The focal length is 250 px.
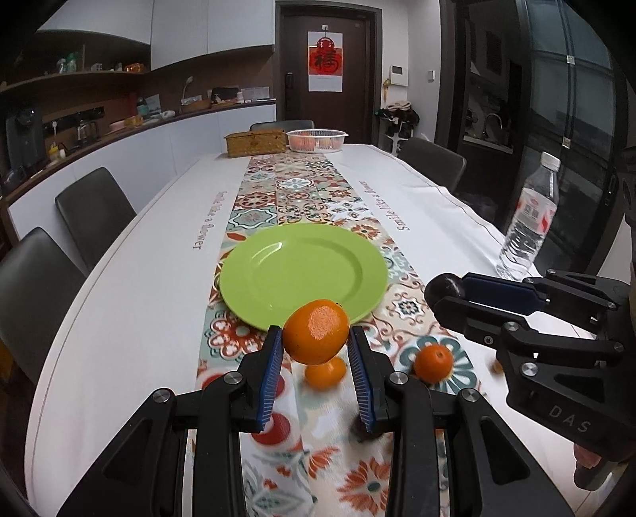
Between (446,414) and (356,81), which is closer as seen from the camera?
(446,414)

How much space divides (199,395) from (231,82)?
7.553 feet

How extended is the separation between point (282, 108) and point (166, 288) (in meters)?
2.09

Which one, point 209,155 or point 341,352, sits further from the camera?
point 209,155

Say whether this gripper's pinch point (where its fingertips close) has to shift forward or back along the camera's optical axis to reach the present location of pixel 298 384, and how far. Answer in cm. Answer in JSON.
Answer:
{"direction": "forward", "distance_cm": 8.0}

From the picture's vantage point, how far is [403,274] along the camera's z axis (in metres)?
0.33

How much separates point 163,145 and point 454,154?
1.83 meters

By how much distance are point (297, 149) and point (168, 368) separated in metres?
0.95

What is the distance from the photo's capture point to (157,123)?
4.267 feet

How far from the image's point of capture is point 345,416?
0.18m

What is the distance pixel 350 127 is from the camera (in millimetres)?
2139

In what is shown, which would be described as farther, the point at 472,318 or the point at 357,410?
the point at 357,410

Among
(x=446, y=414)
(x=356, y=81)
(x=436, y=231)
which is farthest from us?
(x=356, y=81)

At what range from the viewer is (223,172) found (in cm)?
74.4

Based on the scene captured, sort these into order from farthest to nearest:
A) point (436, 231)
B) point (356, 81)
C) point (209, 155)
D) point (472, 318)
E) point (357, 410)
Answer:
point (356, 81) > point (209, 155) > point (436, 231) > point (357, 410) > point (472, 318)

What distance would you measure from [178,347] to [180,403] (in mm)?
205

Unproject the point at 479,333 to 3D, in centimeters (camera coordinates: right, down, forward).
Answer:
(7.7, 3.0, 9.3)

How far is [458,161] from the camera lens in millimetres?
591

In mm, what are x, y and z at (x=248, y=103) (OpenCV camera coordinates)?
(-527, -1315, 1548)

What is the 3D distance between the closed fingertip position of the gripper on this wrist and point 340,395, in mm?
109

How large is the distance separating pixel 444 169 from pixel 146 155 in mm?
1633

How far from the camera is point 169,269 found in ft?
1.13

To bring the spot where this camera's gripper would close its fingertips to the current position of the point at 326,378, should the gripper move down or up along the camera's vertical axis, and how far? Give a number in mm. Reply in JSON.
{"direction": "down", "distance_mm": 57}

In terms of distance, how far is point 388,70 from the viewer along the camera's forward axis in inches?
64.11

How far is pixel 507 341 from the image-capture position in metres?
0.08

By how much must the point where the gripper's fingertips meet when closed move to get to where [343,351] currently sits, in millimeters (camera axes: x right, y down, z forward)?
(29, 49, 109)

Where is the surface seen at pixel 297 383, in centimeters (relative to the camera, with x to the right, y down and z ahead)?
(-1.7, 10.6, 21.2)
